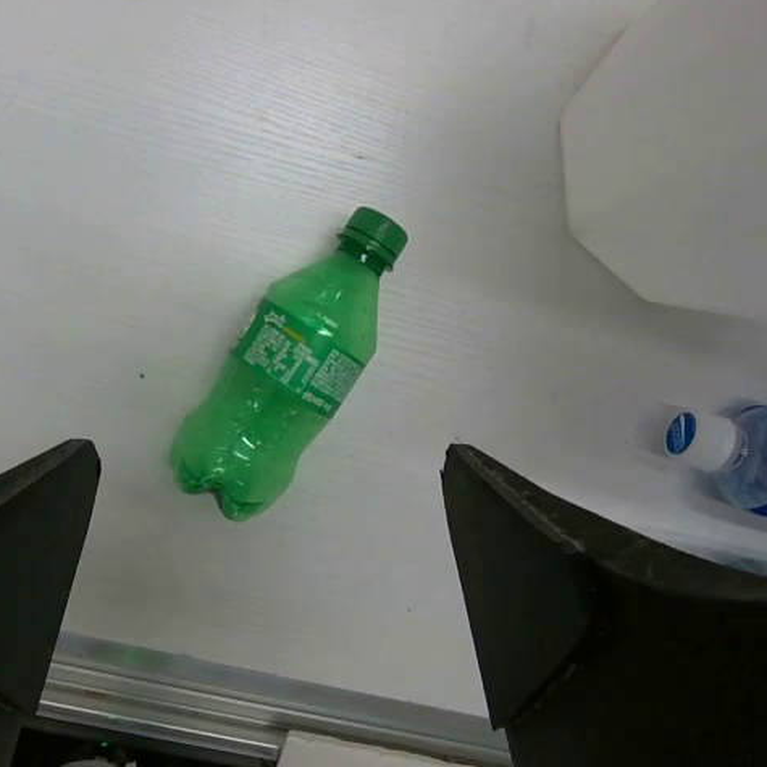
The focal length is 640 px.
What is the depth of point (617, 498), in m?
0.373
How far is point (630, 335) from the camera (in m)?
0.360
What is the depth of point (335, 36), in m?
0.323
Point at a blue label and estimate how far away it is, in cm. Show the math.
Pixel: (680, 435)
Edges: (671, 453), (691, 414)
Span in pixels = √((691 - 671)² + (453 - 414)²) = 44 px
Physical span ≈ 2.5 cm
Distance = focal length · physical span / span in pixels = 640 · 2.5 / 44 = 36.4 cm
